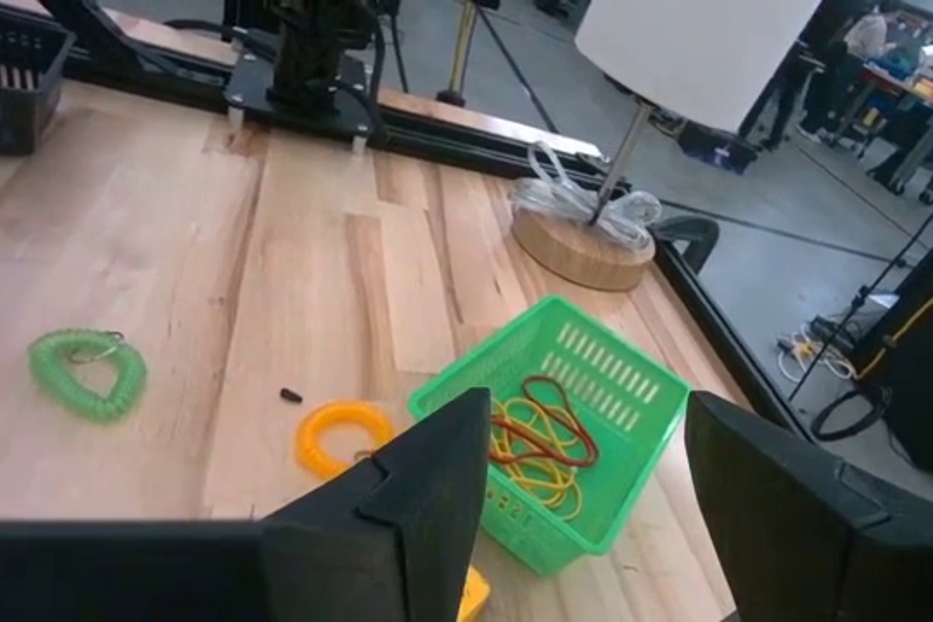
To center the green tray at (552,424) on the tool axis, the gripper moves 9 millimetres left and 136 millimetres down.
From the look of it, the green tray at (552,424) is 360 millimetres from the camera.
